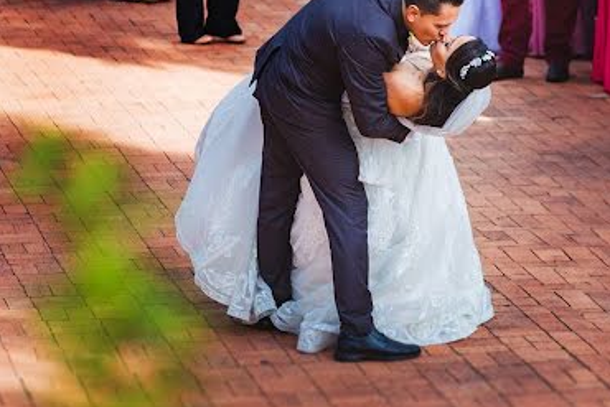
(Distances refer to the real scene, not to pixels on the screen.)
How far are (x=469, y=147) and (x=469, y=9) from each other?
241 cm

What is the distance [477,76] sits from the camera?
665 centimetres

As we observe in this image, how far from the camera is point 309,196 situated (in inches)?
299

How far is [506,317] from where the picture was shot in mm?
7953

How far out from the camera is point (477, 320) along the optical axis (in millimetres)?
7754

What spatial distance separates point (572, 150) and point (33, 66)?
369cm

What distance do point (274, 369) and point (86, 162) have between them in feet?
15.9

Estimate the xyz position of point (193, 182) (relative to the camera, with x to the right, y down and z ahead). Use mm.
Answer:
(-438, -85, 7846)

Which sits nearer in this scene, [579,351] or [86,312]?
[86,312]

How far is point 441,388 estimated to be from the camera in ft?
23.4

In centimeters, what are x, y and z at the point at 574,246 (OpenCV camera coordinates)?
(123, 20, 902)

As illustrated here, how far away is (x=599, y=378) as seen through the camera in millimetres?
7266

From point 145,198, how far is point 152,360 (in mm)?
6949

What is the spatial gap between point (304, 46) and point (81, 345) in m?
4.72

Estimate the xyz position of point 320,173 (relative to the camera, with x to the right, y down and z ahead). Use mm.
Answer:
(57, -108, 7214)

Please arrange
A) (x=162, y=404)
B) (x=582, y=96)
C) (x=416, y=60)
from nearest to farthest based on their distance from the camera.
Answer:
(x=162, y=404) < (x=416, y=60) < (x=582, y=96)

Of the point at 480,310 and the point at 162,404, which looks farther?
the point at 480,310

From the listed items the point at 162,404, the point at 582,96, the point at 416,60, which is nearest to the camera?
the point at 162,404

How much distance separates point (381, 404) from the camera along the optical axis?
22.8ft

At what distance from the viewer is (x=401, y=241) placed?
24.7 ft

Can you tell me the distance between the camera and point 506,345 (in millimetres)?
7611

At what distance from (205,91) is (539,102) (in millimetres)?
2039
